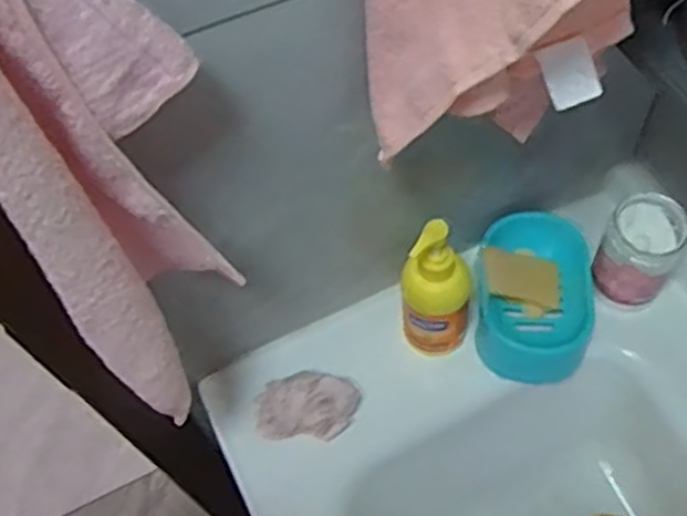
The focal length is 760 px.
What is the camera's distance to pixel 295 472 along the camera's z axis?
27.00 inches

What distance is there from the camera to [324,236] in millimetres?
650

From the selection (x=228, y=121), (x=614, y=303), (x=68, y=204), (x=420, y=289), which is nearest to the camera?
(x=68, y=204)

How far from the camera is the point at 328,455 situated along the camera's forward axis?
0.70 meters

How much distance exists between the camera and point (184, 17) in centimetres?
41.7

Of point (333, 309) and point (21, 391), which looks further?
point (21, 391)

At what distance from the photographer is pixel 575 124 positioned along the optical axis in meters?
0.70

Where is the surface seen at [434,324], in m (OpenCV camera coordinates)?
(0.082, 0.060, 0.677)

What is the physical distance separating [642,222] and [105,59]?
0.51 m

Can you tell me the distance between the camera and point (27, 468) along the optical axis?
4.964 ft

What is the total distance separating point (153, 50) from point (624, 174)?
0.57 metres

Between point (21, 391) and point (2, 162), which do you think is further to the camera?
point (21, 391)

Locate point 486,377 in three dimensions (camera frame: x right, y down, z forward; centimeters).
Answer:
(14.2, 11.9, 74.1)

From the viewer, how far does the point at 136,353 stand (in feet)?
1.59

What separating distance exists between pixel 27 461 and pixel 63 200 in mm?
1292

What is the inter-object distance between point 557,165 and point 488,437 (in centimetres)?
28.0

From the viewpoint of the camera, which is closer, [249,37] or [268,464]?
[249,37]

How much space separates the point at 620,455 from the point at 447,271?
0.959ft

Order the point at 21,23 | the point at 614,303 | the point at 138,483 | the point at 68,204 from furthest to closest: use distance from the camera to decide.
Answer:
the point at 138,483 → the point at 614,303 → the point at 68,204 → the point at 21,23

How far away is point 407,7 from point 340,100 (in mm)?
105

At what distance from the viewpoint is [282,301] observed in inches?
27.89

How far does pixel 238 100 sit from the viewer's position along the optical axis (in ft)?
1.60

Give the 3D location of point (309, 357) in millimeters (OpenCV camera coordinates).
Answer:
(-32, 97, 744)
